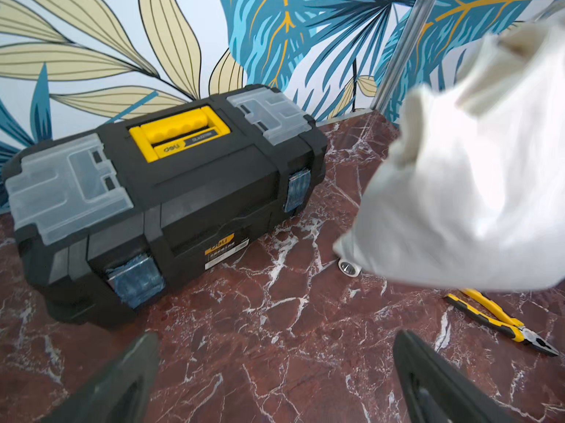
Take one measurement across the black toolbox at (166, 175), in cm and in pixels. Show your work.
Real size: about 23.6 cm
Opposite edges: (149, 114), (194, 276)
Apparent size = sqrt((194 - 149)^2 + (276 - 114)^2) = 168 px
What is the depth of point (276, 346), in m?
0.368
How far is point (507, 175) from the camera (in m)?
0.116
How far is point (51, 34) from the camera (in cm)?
34.2
